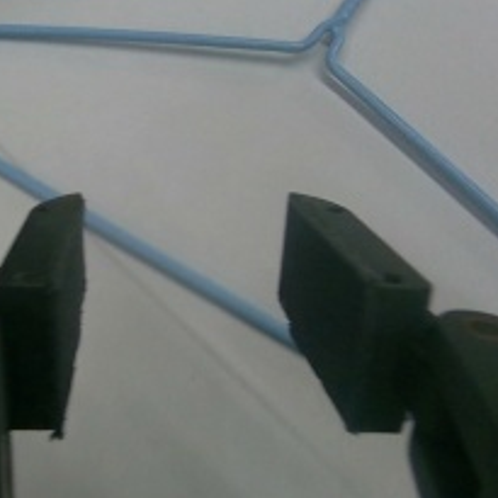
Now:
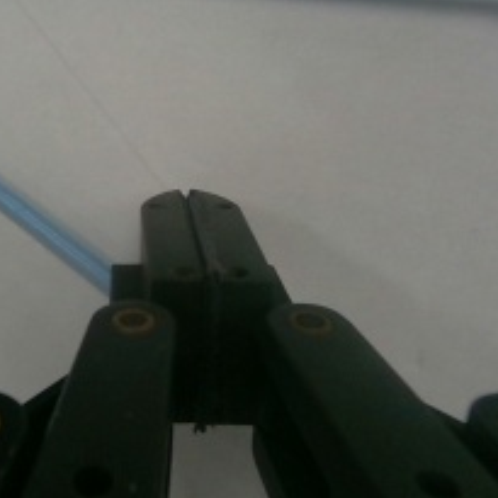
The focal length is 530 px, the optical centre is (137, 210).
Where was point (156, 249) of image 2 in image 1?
on the gripper
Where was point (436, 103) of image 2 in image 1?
[117, 436]
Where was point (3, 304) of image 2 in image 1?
out of view
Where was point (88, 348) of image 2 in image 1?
on the gripper
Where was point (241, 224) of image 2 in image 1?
on the gripper
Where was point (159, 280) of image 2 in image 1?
on the gripper
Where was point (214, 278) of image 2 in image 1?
on the gripper
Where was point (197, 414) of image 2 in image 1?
on the gripper
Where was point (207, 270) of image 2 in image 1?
on the gripper
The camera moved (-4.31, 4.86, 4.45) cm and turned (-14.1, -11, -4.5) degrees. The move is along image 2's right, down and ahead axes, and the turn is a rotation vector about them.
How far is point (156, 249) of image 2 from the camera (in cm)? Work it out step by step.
Match in image 1: it moves with the camera, so can't triangulate
Depth by eye ≈ 8.2 cm
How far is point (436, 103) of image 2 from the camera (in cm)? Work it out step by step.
Match in image 1: (117, 436)
Lens distortion: small
With the camera's turn undone = (117, 436) rotated by (14.1, 11, 4.5) degrees = (206, 297)
Parallax in x = 206 - 436 = -230 px
Pixels from centre = 206 - 137 = 69 px
Depth = (focal length × move right - pixels from centre × move ahead) / parallax = (530 × (-4.31) - 69 × 4.45) / (-230) = (-2284.3 - 307.05) / (-230) = -2591.35 / (-230) = 11.3 cm
